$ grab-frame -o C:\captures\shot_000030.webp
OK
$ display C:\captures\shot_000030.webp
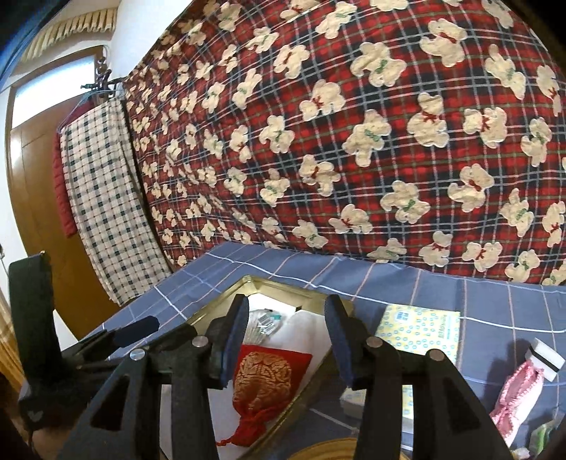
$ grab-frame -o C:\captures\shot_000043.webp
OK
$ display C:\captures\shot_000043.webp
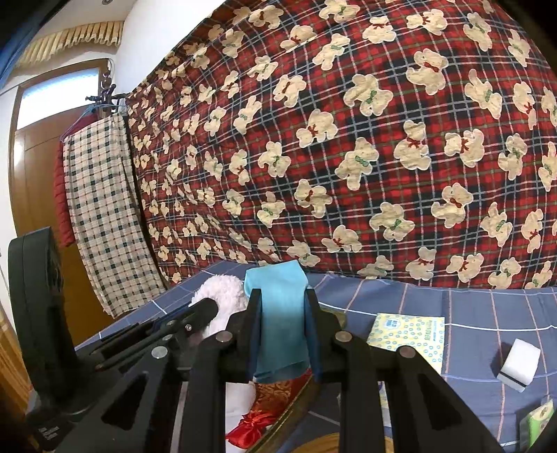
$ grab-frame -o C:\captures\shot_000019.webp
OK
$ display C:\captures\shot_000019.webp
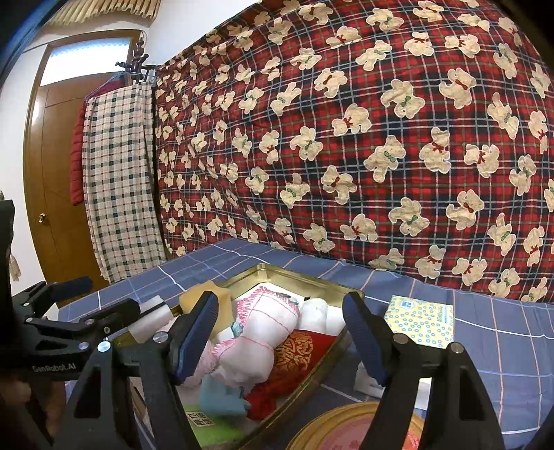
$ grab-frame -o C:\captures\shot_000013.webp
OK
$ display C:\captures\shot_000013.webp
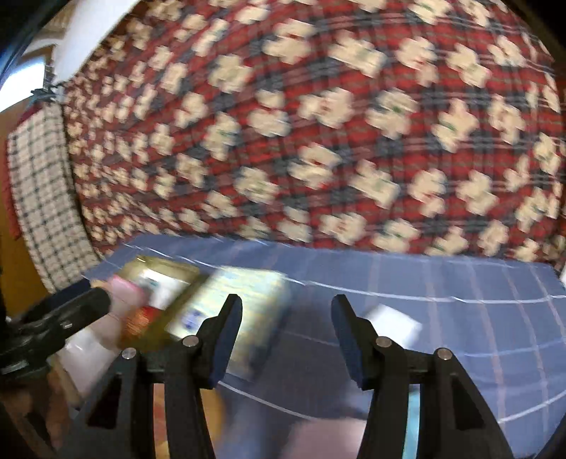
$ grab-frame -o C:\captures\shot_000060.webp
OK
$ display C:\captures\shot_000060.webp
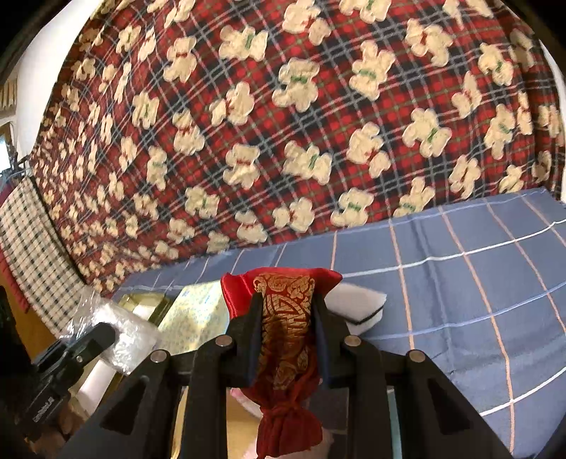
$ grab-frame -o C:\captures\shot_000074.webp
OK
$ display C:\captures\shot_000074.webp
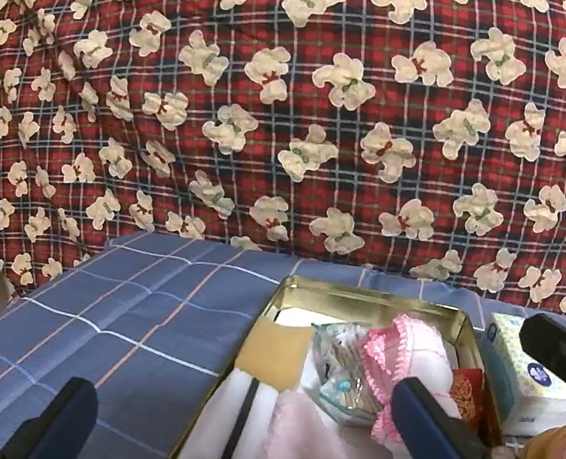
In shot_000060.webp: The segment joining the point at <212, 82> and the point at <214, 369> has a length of 33.0cm.
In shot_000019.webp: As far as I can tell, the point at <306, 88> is 34.5cm from the camera.
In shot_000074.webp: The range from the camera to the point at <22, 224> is 63.5cm.
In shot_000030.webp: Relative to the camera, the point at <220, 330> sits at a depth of 8.4cm.
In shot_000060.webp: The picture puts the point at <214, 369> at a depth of 6.1cm.
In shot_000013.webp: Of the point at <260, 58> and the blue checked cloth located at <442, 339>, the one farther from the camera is the point at <260, 58>.
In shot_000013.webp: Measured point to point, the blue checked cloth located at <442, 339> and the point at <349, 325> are 19.8cm apart.
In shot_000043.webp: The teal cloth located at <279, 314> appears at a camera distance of 10.4cm.
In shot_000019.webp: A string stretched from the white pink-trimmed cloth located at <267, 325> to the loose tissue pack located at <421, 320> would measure 16.9cm.
